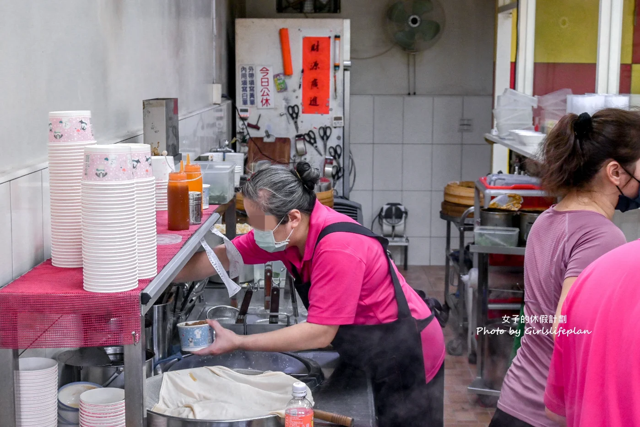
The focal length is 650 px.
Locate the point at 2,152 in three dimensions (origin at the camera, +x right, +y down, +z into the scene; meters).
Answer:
(-0.74, -0.14, 1.52)

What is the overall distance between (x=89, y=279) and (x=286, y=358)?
117 cm

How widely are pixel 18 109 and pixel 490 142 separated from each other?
4.20 metres

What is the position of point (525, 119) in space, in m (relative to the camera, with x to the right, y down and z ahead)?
(1.49, -0.68, 4.73)

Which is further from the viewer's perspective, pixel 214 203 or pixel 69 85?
pixel 214 203

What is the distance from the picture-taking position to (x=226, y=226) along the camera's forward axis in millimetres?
3066

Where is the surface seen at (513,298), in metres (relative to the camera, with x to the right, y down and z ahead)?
(1.17, 0.51, 3.95)

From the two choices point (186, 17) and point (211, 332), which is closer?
point (211, 332)

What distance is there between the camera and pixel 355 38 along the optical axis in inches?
265

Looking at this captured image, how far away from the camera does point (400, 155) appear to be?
22.6 feet

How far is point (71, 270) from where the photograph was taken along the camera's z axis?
1.49m

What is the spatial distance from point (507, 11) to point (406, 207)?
224 cm

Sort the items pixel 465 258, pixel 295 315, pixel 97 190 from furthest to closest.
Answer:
pixel 465 258
pixel 295 315
pixel 97 190

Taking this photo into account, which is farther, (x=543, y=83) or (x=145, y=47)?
(x=543, y=83)

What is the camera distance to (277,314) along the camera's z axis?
2664 mm

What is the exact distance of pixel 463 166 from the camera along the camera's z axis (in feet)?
22.5

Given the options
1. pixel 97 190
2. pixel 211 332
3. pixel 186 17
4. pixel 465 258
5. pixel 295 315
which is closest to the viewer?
pixel 97 190

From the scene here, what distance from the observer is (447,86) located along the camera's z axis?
678 cm

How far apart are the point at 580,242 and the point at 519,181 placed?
2150 millimetres

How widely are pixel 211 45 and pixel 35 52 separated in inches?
129

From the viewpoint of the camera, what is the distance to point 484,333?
150 inches

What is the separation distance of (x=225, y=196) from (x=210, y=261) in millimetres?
508

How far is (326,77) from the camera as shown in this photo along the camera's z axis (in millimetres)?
5742
